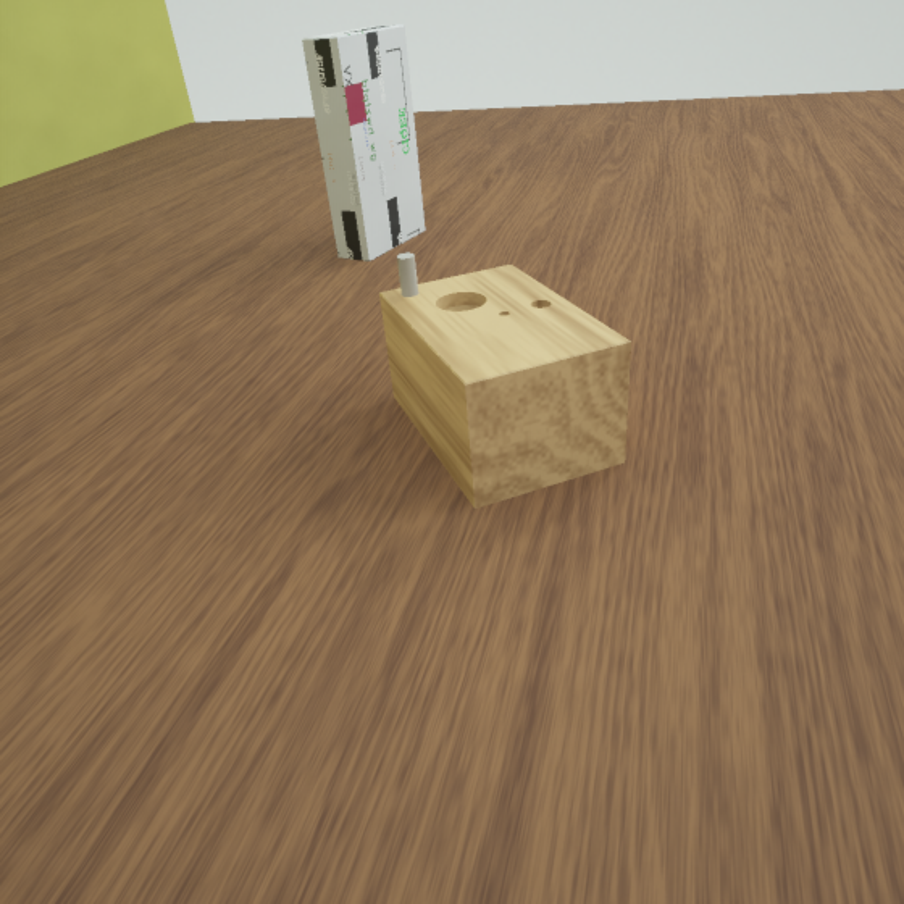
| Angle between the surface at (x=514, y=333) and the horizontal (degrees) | 0° |
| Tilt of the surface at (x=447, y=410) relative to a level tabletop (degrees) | 90° |
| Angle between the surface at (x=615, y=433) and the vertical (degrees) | 0° |
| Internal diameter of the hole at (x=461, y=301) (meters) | 0.02 m |
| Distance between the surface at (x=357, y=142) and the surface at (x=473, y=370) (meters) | 0.28 m |
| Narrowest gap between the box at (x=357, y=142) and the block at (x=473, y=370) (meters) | 0.19 m |
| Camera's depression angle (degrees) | 33° |
